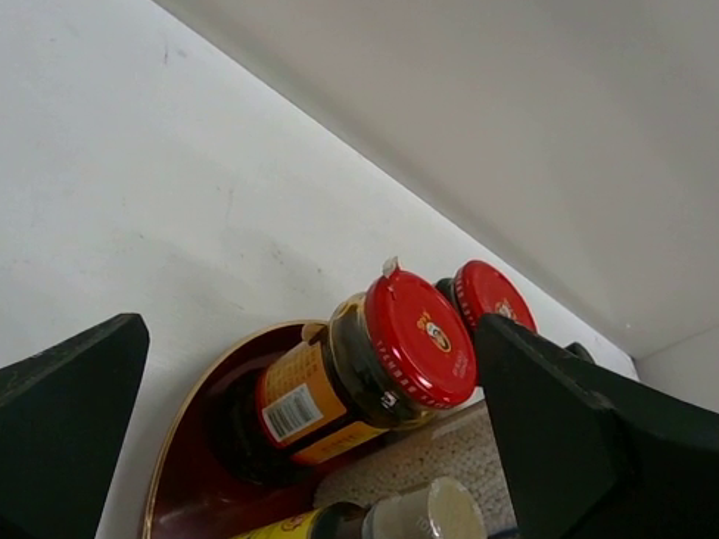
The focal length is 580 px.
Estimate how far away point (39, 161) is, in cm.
33.3
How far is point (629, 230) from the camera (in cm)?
73.6
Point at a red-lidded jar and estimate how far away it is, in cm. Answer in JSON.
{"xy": [391, 361], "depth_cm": 23.2}
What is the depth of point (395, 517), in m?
0.18
